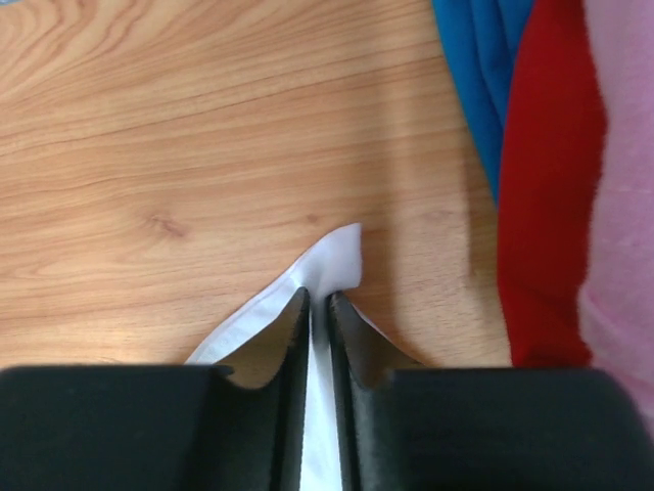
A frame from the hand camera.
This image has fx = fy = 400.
depth of the surface at x=114, y=330 = 16.6 cm
3D dist the surface at x=229, y=67 to the surface at x=114, y=330 = 11.6 cm
d_depth(the surface at x=182, y=360, the surface at x=229, y=67) = 2.8 cm
depth of the surface at x=136, y=53 = 14.0 cm
the surface at x=286, y=196 distance to camera = 14.6 cm
